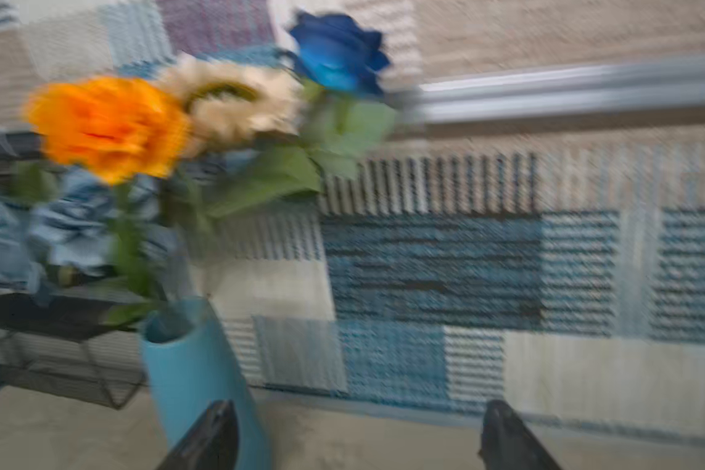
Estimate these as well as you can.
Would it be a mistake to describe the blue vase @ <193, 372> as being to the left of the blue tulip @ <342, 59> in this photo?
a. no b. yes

a

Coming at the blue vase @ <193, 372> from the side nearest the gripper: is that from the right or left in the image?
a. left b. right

b

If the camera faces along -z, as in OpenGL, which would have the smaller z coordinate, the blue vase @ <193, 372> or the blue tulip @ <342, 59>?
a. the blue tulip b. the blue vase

b

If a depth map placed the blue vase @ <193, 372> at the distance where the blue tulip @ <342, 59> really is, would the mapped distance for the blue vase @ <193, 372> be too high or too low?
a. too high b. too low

b

